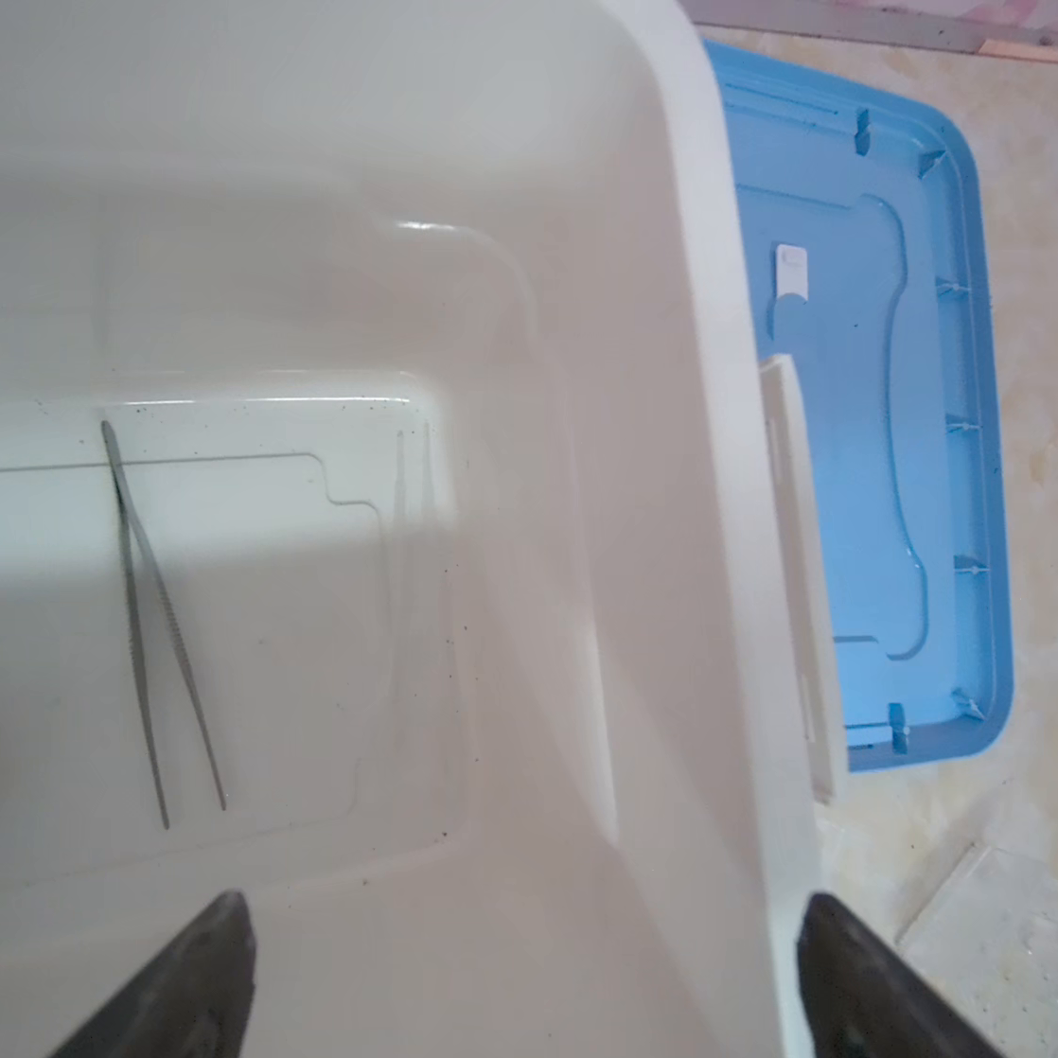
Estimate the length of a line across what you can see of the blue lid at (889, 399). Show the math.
Real size ≈ 34.4 cm
Edge pixels: (836, 76), (949, 757)
Apparent size = √((949 − 836)² + (757 − 76)²) = 690 px
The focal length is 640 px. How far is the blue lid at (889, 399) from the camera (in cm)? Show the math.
Depth = focal length × real size ÷ apparent size = 640 × 34.4 ÷ 690 = 31.9 cm
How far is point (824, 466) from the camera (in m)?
0.330
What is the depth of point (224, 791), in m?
0.241
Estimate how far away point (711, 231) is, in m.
0.119
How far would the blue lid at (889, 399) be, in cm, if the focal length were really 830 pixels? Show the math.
Depth = focal length × real size ÷ apparent size = 830 × 34.4 ÷ 690 = 41.4 cm
